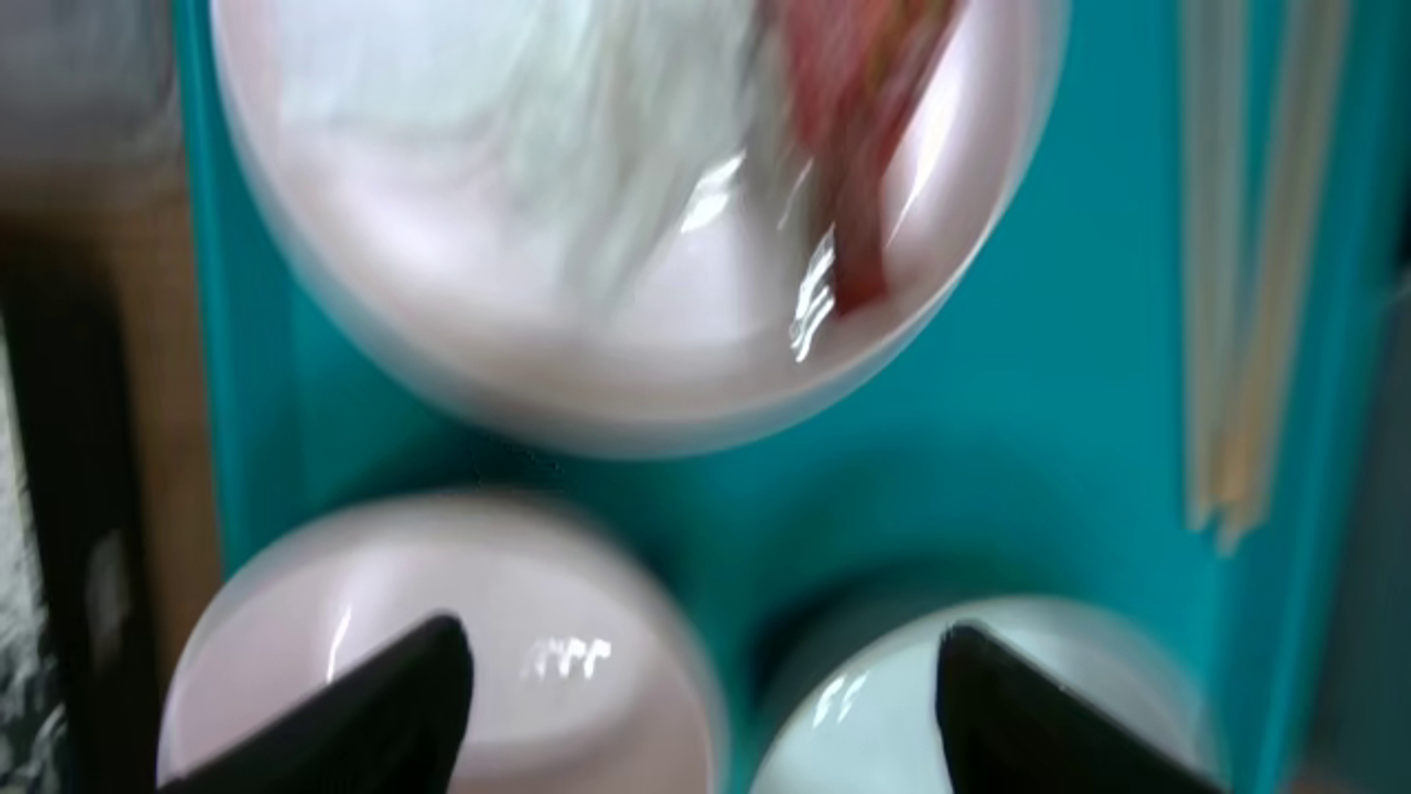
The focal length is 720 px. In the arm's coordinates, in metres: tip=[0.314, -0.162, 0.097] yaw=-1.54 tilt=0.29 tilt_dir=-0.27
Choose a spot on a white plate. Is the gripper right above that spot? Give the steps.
White plate: at (669, 382)
Where the gripper would land: (669, 451)
Gap right in the picture ≈ 0.000 m
Gap up in the picture ≈ 0.021 m
Picture right, in the arm's axes = (cos(yaw), sin(yaw)) = (cos(-1.54), sin(-1.54)) = (0.031, -1.000)
Picture up, in the arm's axes = (-sin(yaw), cos(yaw)) = (1.000, 0.031)
Move = gap right × picture right + gap up × picture up = 0.000 × (0.031, -1.000) + 0.021 × (1.000, 0.031) = (0.021, 0.001) m
Target = tip + move = (0.314, -0.162) + (0.021, 0.001) = (0.335, -0.161) m
Distance to move = √(0.021² + 0.001²) = 0.021 m
Lined up (within 0.02 m)? 0.021 ≥ 0.02, so no
